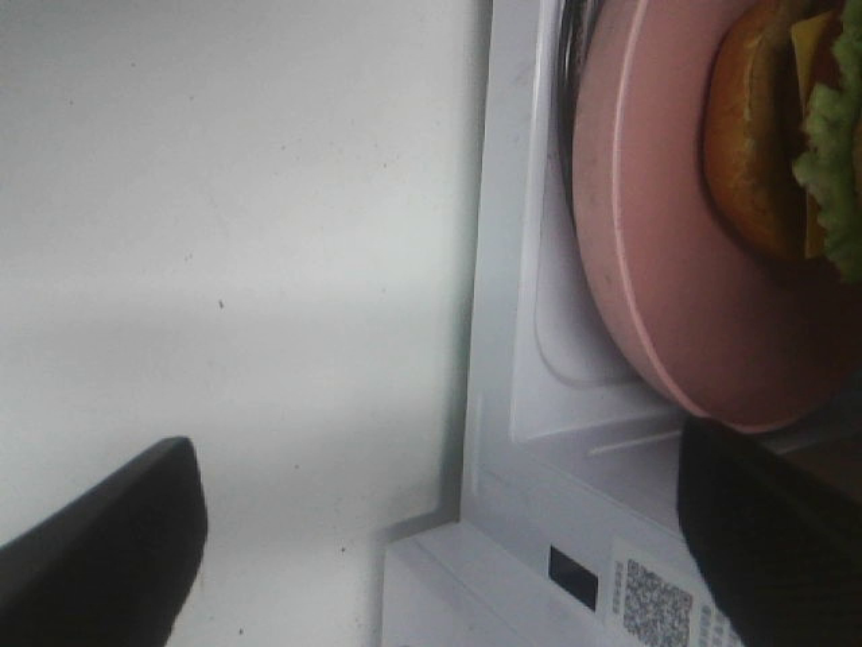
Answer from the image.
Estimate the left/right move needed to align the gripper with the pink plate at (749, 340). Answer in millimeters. right 136
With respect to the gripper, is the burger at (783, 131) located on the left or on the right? right
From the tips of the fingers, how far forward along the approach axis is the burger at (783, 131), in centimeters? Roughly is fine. 14
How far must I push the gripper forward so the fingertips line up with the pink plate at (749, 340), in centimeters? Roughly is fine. 16
